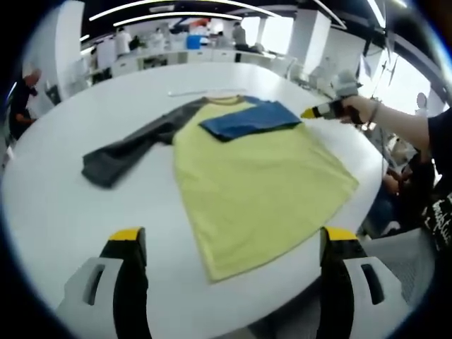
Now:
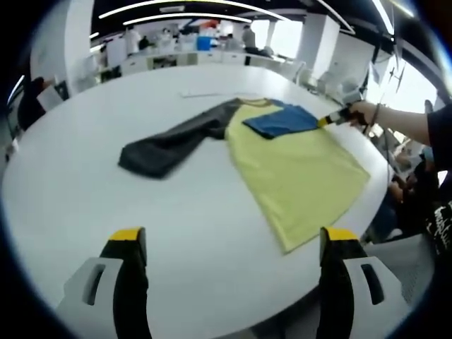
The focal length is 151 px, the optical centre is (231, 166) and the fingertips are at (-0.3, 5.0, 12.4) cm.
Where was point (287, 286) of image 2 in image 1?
[277, 289]
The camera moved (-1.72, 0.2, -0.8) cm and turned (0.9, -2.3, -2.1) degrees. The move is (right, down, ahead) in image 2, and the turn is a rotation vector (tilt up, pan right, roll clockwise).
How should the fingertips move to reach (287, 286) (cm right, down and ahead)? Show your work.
Same point in image 1: (277, 289)
Lens distortion: large, but it has little effect on this depth
With the camera's turn undone = (277, 289) rotated by (-0.9, 2.3, 2.1) degrees = (280, 296)
Shift in y = 296 − 286 = 10 px
Pixels from centre = 296 − 166 = 130 px
Depth = (focal length × move down − pixels from centre × move ahead) ÷ shift = (151 × 0.2 − 130 × (-0.8)) ÷ 10 = (30.2 − (-104)) ÷ 10 = 134.2 ÷ 10 = 13.4 cm
Right of the camera ≈ 7.1 cm
Down from the camera ≈ 15.2 cm
Offset = (right, down, depth) − fingertips = (7.1, 15.2, 13.4) − (-0.3, 5.0, 12.4) = (7.4, 10.2, 1.0) cm
Is that point where the fingertips would close? no
